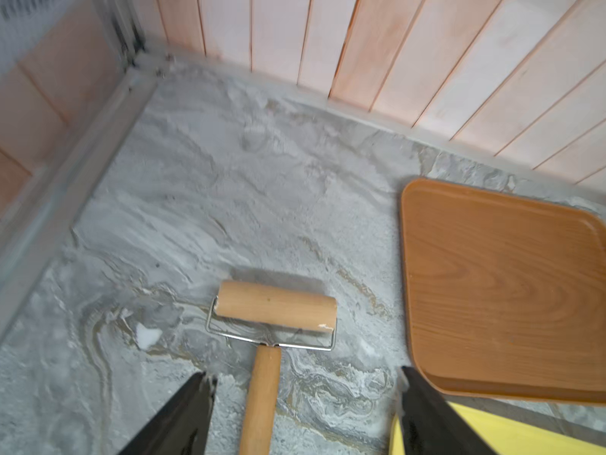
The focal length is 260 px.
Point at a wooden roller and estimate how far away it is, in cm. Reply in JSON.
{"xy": [276, 305], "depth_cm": 22.5}
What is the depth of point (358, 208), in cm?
30.5
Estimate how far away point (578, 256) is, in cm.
33.4
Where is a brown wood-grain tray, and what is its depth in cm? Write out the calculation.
Location: (518, 290)
Endpoints: (527, 400), (540, 201)
Apparent span = sqrt((540 - 527)**2 + (400 - 201)**2) = 199 px
Physical span ~ 23.6 cm
Depth = focal length * physical span / apparent span = 260 * 23.6 / 199 = 30.8 cm
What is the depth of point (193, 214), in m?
0.269
